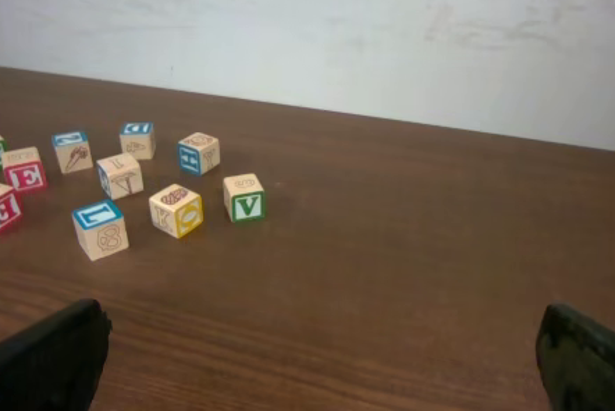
the block near (118, 174) physical width: 4 centimeters.
